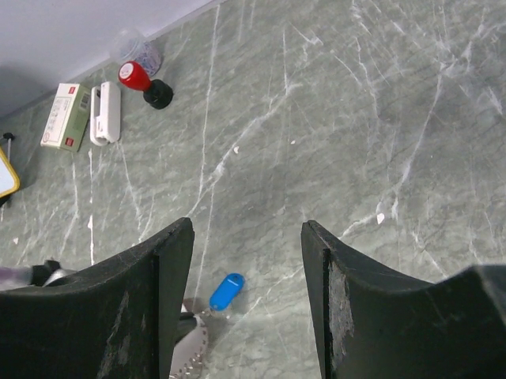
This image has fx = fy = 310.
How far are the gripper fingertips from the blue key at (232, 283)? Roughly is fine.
about 0.22 metres
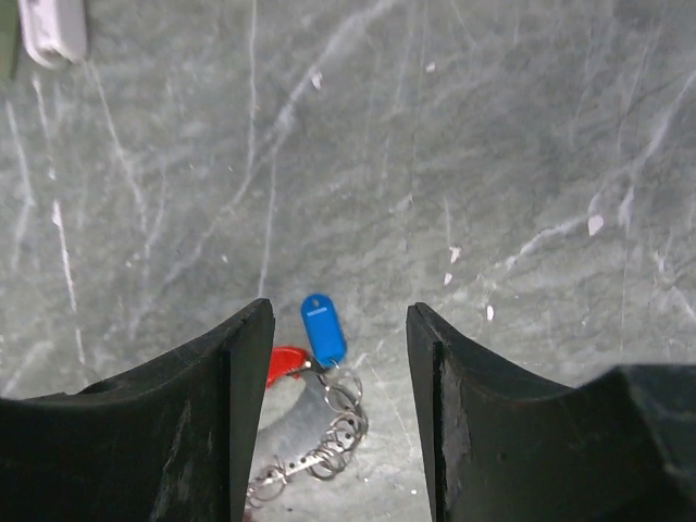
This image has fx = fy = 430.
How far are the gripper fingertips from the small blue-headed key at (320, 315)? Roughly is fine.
about 0.14 metres
